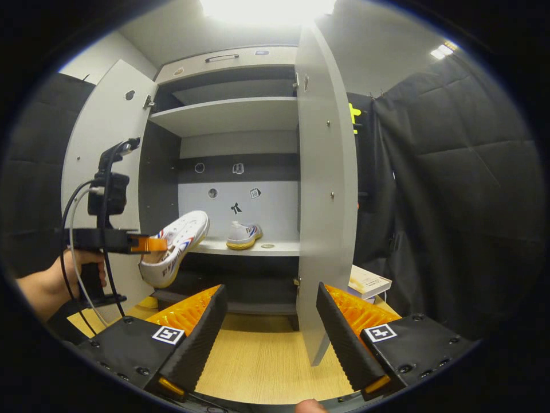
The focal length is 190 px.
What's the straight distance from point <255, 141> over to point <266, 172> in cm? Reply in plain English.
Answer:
Close to 15.4 cm.
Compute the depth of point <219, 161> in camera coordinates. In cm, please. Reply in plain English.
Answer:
Approximately 69.4 cm.
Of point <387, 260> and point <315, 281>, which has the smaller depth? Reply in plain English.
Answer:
Going with point <315, 281>.
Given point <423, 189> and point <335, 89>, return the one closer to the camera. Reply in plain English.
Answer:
Pretty sure it's point <335, 89>.
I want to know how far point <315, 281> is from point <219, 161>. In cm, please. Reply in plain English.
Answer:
62.3 cm
